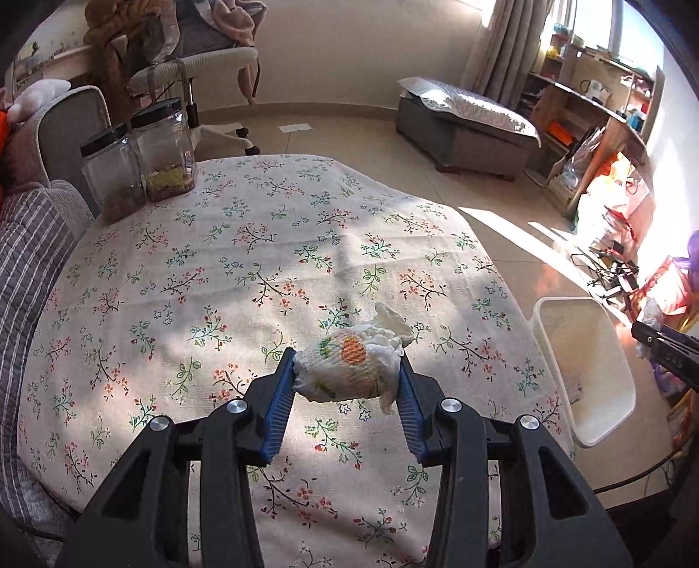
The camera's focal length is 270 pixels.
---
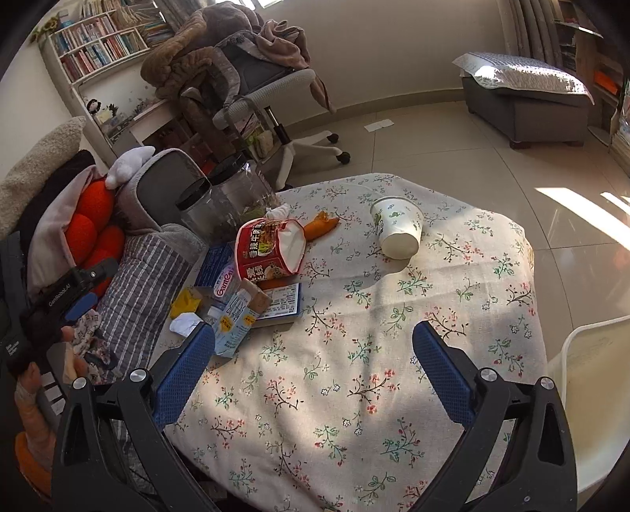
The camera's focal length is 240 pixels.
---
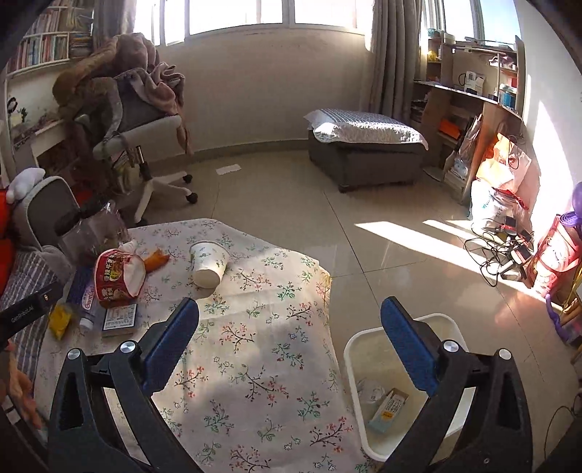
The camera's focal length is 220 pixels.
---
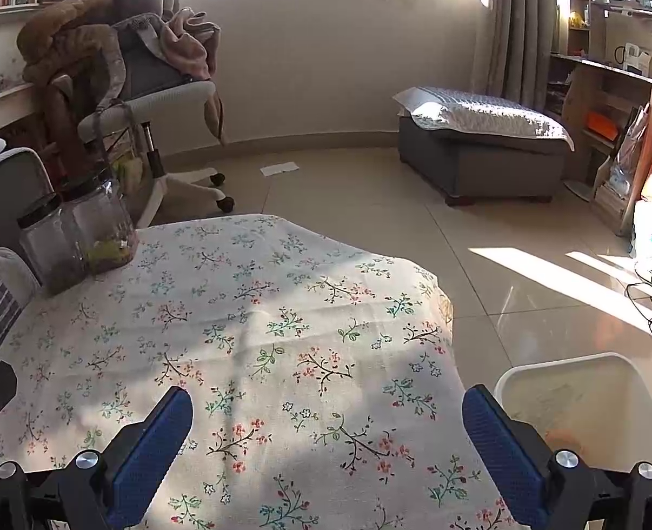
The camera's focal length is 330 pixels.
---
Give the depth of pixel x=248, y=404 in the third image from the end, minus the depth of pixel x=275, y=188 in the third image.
-96.2 centimetres

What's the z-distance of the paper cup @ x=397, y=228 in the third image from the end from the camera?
29.9 centimetres

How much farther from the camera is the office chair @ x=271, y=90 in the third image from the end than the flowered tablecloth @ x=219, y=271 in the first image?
49.0 centimetres

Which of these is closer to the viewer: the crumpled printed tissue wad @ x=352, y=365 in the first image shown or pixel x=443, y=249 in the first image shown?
the crumpled printed tissue wad @ x=352, y=365 in the first image shown

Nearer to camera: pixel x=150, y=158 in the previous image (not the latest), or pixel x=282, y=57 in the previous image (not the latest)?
pixel x=282, y=57 in the previous image (not the latest)

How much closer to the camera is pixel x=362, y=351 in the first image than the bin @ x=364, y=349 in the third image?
21.6 centimetres

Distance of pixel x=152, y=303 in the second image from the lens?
45.0 centimetres

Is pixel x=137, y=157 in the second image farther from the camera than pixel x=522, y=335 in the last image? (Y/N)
N

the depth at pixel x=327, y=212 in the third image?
104.2 centimetres

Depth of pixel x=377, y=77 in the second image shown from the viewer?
127.1 centimetres

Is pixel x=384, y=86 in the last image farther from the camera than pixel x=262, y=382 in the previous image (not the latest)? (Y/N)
Y

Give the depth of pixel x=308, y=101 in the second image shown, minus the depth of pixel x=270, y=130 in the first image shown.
30.1 centimetres

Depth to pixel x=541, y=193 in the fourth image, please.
116.1 centimetres

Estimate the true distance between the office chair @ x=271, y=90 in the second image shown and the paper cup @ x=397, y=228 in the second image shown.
82.2 centimetres

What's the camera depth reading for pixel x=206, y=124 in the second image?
95.6 centimetres

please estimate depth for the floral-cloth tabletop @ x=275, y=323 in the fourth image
36.0 centimetres

